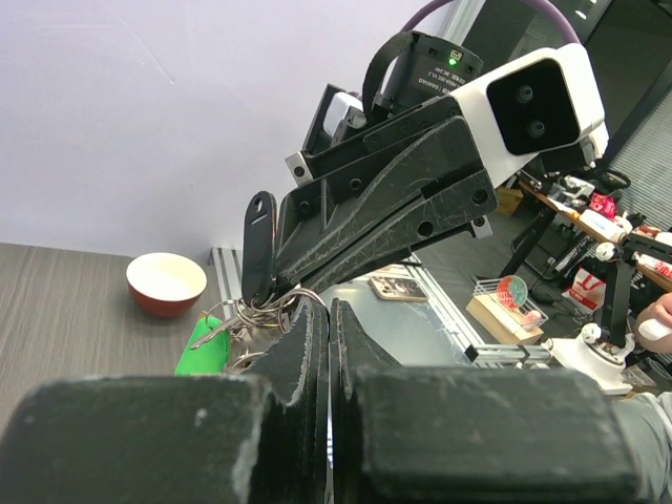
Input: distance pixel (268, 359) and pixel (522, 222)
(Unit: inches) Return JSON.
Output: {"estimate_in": 221.5}
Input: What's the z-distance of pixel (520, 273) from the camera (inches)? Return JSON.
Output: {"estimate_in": 151.2}
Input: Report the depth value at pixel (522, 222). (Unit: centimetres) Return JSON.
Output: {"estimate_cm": 517.9}
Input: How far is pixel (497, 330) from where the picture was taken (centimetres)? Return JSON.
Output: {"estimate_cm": 257.4}
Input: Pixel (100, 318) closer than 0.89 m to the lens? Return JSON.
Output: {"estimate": true}
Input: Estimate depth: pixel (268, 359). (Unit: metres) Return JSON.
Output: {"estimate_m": 0.088}
